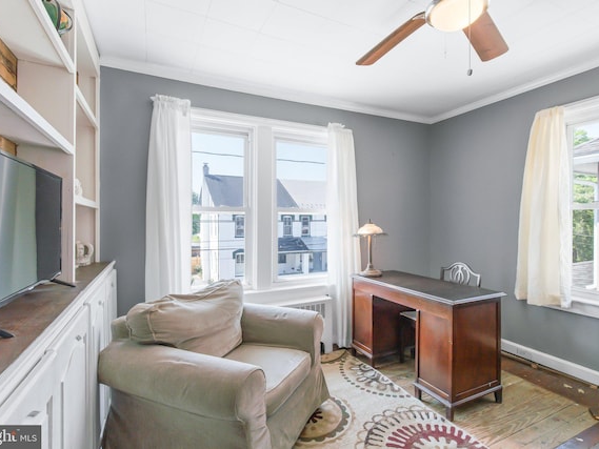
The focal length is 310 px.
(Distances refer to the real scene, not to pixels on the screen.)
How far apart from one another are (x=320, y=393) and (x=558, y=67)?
10.4 ft

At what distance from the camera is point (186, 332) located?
64.0 inches

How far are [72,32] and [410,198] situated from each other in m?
3.35

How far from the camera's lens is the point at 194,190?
2810 millimetres

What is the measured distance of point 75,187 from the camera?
70.2 inches

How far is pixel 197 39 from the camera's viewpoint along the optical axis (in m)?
2.18

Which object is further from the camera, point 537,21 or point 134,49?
point 134,49

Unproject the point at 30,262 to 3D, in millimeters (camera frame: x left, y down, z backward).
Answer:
(1023, 144, -1198)

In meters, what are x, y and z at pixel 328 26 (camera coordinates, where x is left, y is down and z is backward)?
(-0.19, -1.29, -2.02)

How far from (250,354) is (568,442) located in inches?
76.8

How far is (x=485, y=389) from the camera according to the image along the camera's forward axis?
213 centimetres

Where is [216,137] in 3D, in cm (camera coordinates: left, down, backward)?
(77, -81, -290)

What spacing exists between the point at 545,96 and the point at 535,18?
1.08 m

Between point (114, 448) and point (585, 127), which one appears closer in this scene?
point (114, 448)

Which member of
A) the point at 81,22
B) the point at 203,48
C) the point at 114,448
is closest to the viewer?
the point at 114,448

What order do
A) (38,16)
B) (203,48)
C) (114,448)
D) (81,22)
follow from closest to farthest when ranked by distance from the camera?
(38,16) < (114,448) < (81,22) < (203,48)

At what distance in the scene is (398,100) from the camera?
3244 millimetres

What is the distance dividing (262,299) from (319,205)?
114cm

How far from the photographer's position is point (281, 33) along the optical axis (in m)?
2.09

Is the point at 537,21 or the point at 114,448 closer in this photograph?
the point at 114,448

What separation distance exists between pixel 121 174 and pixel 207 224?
2.61 feet

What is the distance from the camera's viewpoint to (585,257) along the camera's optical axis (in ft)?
8.38

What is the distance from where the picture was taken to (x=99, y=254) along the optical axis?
95.6 inches
